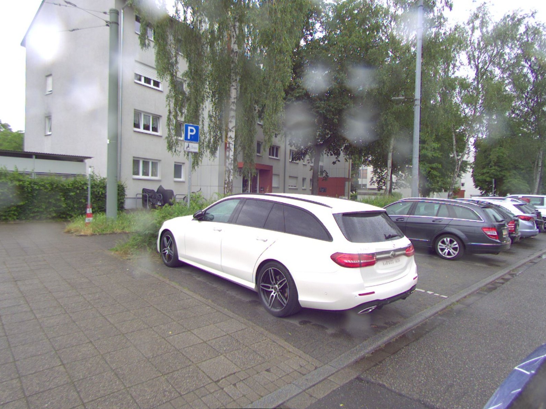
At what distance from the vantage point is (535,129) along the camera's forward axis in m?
30.9

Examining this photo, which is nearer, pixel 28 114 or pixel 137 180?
pixel 137 180

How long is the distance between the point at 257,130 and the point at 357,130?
41.3ft

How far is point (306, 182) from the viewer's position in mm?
38160

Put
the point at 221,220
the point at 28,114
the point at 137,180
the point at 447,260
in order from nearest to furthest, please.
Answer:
the point at 221,220 < the point at 447,260 < the point at 137,180 < the point at 28,114

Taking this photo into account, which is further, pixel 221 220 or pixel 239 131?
pixel 239 131

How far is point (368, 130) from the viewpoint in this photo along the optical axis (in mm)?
25248

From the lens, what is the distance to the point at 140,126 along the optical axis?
63.3ft

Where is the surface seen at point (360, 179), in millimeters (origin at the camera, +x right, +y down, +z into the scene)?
(16417, -4588, 64778)

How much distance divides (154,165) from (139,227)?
1409 centimetres

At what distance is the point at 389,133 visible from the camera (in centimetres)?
2018

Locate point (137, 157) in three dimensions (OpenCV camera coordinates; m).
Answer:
(-7.87, -2.61, 19.21)

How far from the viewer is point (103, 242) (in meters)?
7.92

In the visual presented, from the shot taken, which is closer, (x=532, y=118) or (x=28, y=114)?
(x=28, y=114)

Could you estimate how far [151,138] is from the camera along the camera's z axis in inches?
781

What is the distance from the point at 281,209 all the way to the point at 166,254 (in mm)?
3041

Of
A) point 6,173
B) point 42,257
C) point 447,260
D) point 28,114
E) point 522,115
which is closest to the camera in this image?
point 42,257

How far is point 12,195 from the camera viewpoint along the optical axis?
10.8m

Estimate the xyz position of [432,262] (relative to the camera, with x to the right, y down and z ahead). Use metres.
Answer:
(3.59, 1.27, 7.93)

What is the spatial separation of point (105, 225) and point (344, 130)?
19.0 m

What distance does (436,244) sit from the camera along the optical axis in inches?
349

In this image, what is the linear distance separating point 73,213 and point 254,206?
395 inches

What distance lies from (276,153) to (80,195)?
22.3m
